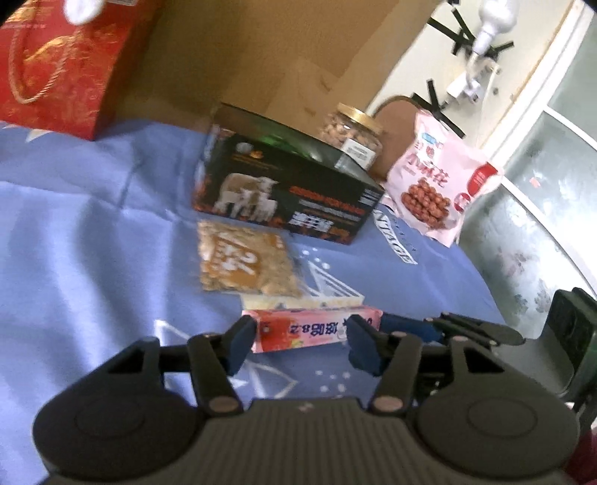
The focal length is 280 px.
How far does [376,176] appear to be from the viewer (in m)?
0.572

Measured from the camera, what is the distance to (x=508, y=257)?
581mm

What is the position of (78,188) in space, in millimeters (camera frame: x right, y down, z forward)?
(-191, -57, 171)

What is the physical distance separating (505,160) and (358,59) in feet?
1.659

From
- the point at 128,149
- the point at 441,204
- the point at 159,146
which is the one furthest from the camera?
the point at 441,204

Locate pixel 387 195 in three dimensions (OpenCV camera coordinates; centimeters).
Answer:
(18.1, -13.4, 58.3)

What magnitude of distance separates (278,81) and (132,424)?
0.466 m

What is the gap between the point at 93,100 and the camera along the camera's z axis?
7.93 inches

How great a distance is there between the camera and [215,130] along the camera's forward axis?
0.717ft

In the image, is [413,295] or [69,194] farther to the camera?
[413,295]

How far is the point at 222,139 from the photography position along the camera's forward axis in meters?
0.209

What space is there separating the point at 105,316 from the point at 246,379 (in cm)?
9.2

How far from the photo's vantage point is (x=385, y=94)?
0.454 meters

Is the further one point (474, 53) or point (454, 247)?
point (454, 247)

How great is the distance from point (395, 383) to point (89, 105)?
357mm

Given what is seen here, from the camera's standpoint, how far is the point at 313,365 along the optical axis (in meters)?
0.188

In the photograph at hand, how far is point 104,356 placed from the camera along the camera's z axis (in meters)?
0.112

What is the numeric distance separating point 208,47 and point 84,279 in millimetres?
364

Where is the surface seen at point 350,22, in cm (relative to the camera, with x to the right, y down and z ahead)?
(7.4, -37.7, 32.5)

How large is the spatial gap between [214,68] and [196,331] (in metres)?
0.380

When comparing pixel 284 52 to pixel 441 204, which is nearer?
pixel 284 52

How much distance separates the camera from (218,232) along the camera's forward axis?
224 millimetres

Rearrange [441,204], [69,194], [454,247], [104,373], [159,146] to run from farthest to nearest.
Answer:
[454,247] > [441,204] > [159,146] > [69,194] > [104,373]
